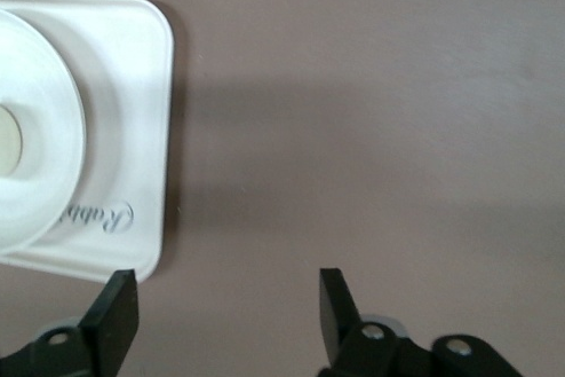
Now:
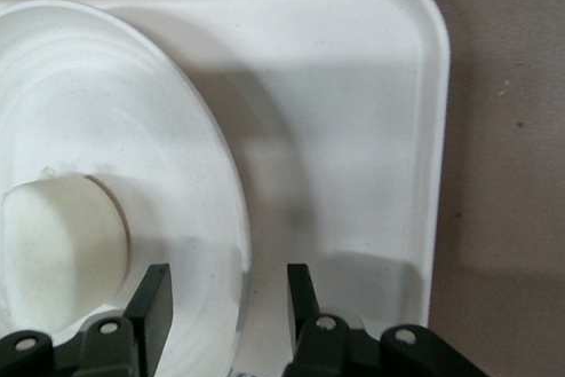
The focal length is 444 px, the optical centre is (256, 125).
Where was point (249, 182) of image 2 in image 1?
[89, 104]
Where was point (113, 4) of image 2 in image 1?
[13, 6]
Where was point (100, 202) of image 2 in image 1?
[5, 116]
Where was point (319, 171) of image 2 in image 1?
[122, 97]
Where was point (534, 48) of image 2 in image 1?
[208, 42]
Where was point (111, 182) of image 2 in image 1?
[11, 107]
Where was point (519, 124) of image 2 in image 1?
[204, 74]
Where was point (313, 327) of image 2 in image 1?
on the gripper
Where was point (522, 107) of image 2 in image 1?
[204, 67]
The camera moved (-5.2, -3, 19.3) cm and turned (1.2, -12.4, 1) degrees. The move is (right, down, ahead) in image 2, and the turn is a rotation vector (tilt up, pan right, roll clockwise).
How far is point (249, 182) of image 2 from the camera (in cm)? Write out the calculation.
In image 1: (89, 104)
Lens distortion: small
With the camera's turn undone = (89, 104) rotated by (-1.2, 12.4, -1) degrees = (192, 116)
Disparity in y = 116 - 182 = -66 px
Pixels from centre = 116 - 125 = -9 px
Depth = (focal length * move down - pixels from centre * move ahead) / disparity = (444 * (-3) - (-9) * 19.3) / (-66) = (-1332 - (-173.7)) / (-66) = -1158.3 / (-66) = 17.6 cm
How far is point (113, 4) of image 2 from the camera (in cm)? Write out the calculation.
In image 1: (13, 6)
Lens distortion: small
With the camera's turn undone = (13, 6) rotated by (-1.2, 12.4, -1) degrees = (125, 29)
Disparity in y = 29 - 4 = 25 px
Pixels from centre = 29 - 125 = -96 px
Depth = (focal length * move down - pixels from centre * move ahead) / disparity = (444 * (-3) - (-96) * 19.3) / 25 = (-1332 - (-1852.8)) / 25 = 520.8 / 25 = 20.8 cm
